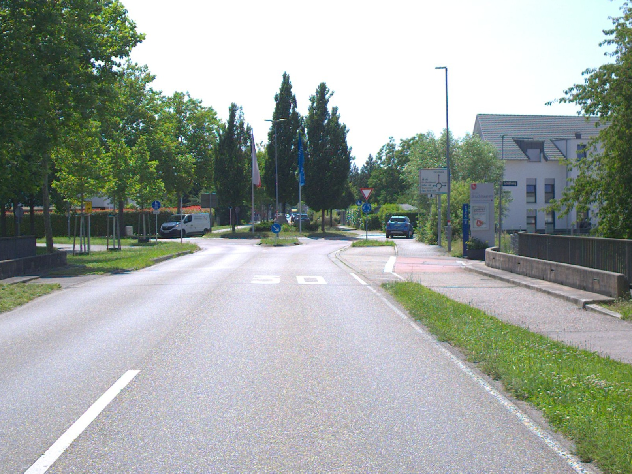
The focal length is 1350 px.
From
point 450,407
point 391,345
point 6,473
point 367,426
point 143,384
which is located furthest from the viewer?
point 391,345

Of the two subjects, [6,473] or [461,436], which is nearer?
[6,473]

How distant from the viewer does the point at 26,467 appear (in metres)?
7.84

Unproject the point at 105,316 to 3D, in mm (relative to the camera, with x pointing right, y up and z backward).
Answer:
(-3030, -1141, -19416)

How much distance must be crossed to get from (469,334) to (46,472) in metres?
9.19

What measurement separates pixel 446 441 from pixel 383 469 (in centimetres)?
121

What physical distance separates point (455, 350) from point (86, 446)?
22.5ft

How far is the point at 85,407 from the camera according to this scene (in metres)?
10.1

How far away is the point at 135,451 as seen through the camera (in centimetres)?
846

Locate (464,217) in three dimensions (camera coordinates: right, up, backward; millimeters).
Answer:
(7816, 1042, -71345)

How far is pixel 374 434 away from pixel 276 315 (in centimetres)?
1040

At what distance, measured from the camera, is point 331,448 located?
8.60 m

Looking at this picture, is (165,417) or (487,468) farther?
(165,417)

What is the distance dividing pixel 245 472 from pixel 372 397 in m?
3.30

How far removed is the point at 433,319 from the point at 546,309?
397 centimetres

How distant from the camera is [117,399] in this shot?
35.0ft

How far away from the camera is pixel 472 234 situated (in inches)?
2459

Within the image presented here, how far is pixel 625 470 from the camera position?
7.69 metres

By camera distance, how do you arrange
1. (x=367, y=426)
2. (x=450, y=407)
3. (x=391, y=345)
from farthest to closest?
(x=391, y=345) > (x=450, y=407) > (x=367, y=426)

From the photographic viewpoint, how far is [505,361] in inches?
504

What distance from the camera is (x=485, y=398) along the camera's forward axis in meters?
11.0

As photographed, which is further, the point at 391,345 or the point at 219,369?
the point at 391,345

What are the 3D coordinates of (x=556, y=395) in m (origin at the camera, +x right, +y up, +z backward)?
(1.88, -1.23, -10.61)
